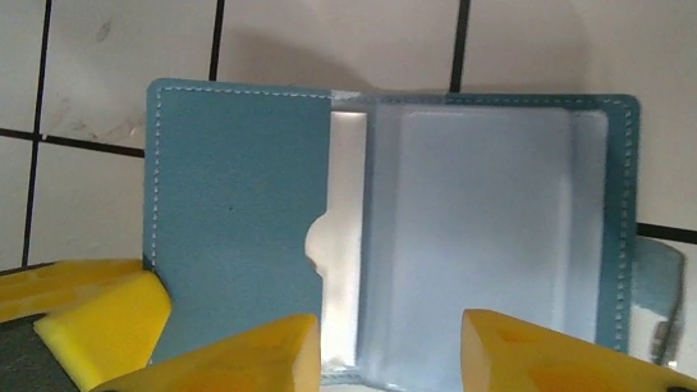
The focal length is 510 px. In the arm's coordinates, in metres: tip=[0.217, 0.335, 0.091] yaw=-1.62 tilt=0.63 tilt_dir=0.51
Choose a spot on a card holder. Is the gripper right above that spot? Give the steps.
Card holder: pixel (480, 212)
Where the gripper would land: (468, 272)
Offset right in the image ≈ 0.004 m
Offset up in the image ≈ 0.019 m
Image right, in the arm's axes = (cos(yaw), sin(yaw)) = (cos(-1.62), sin(-1.62)) = (-0.049, -0.999)
Image up, in the arm's axes = (-sin(yaw), cos(yaw)) = (0.999, -0.049)
Move = offset right * image right + offset up * image up = 0.004 * (-0.049, -0.999) + 0.019 * (0.999, -0.049) = (0.019, -0.005) m
Goal = tip + move = (0.217, 0.335) + (0.019, -0.005) = (0.236, 0.330) m
Distance to move = sqrt(0.019^2 + (-0.005)^2) = 0.01965 m
Lined up (within 0.02 m)? 0.01965 < 0.02, so yes
